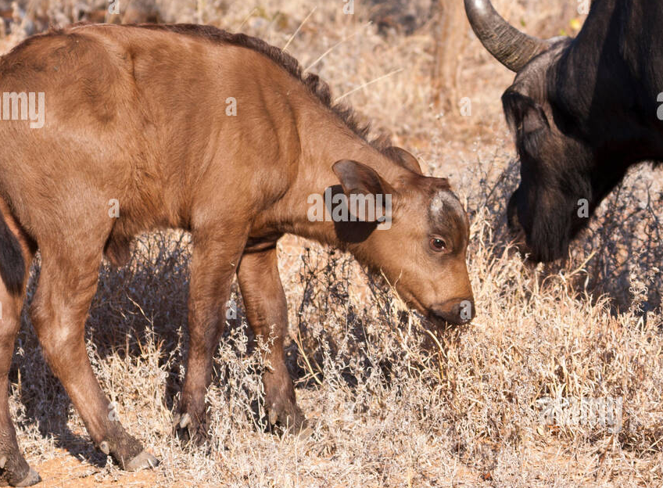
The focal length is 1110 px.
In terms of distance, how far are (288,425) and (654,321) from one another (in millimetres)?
1932

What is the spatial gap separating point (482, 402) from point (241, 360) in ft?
4.16

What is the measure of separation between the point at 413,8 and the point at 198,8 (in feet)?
12.8

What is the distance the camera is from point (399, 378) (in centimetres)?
576

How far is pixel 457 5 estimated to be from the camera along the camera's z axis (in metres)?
10.6

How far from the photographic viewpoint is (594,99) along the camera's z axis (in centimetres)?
600

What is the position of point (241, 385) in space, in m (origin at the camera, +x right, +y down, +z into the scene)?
(-0.46, 0.73, 5.71)

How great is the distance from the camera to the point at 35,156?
16.1 feet

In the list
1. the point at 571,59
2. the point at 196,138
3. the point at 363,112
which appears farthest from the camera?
the point at 363,112

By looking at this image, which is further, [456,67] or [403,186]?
[456,67]

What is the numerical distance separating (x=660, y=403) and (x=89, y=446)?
2.84 m

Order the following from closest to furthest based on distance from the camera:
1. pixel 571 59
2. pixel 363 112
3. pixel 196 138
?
pixel 196 138 → pixel 571 59 → pixel 363 112

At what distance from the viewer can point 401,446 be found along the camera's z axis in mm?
5330

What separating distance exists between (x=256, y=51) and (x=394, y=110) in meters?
5.29

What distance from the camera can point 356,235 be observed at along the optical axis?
5.59 metres

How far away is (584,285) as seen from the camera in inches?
255

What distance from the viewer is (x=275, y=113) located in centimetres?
547

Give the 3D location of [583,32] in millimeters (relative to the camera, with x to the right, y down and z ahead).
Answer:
(1397, -1172, 6116)

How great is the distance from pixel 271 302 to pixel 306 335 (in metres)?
0.72

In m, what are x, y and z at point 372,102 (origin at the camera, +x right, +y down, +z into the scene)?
(0.41, -1.39, 10.94)

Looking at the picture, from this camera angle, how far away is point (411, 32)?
544 inches

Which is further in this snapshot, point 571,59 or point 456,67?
point 456,67
